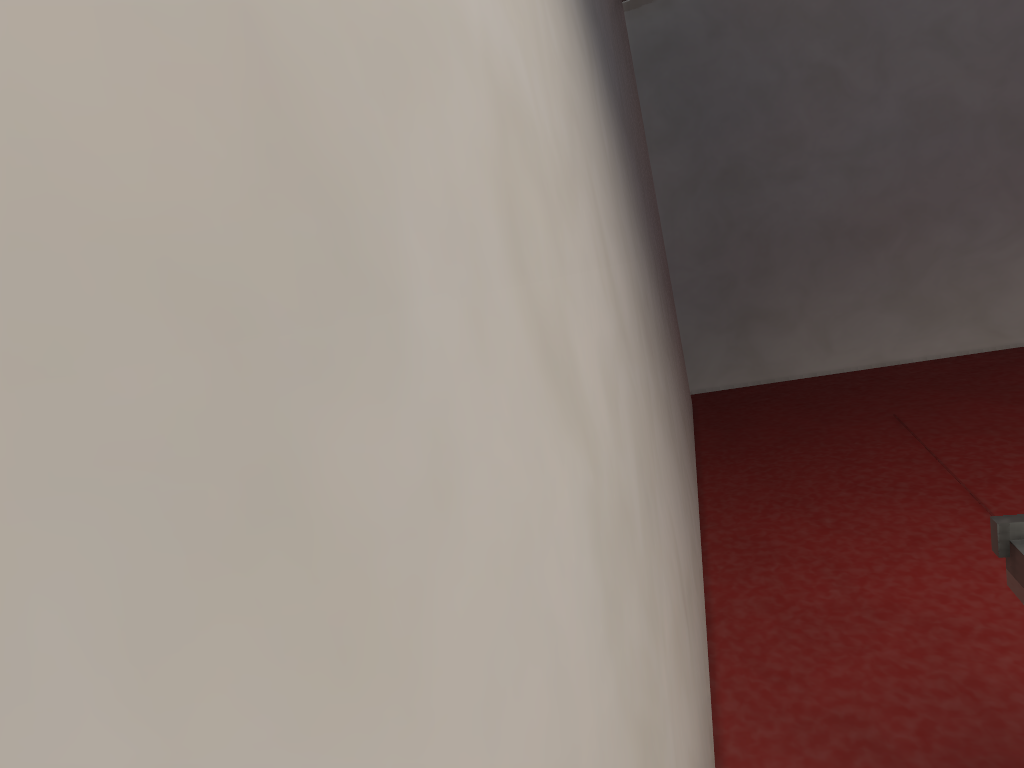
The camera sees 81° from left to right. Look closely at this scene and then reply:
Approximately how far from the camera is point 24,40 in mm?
174

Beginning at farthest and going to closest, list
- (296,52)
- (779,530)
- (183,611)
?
(779,530), (296,52), (183,611)

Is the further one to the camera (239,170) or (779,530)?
(779,530)

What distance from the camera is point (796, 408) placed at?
4.514 metres

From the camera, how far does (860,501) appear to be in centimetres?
311.3

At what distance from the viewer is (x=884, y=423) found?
12.858 feet

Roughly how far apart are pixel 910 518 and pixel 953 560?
0.367 m

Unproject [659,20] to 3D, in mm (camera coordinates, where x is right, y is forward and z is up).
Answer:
(1143, 4621, 2816)

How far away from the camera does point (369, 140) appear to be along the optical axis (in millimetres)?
365

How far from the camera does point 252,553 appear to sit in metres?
0.226

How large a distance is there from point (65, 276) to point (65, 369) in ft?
0.091

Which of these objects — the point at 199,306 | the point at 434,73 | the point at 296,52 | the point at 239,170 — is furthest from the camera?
the point at 434,73

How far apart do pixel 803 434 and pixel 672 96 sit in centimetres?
281.3

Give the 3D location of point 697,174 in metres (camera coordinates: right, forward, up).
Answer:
(1.514, 4.866, 1.709)

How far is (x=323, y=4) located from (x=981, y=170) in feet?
18.175

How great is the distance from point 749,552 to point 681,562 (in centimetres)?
123.3

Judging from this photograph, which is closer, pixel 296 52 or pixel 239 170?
pixel 239 170

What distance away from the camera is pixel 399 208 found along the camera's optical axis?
38.9cm

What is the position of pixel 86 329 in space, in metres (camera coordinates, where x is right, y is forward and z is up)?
(-0.127, 0.178, 0.016)

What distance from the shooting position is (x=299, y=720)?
235mm

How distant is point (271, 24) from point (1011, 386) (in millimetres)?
5082

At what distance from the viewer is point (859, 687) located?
6.676ft
